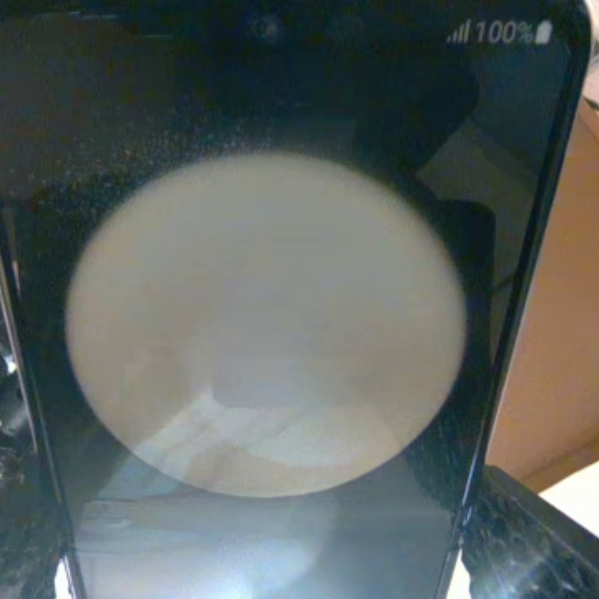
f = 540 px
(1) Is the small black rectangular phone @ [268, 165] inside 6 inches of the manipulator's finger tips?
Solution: yes
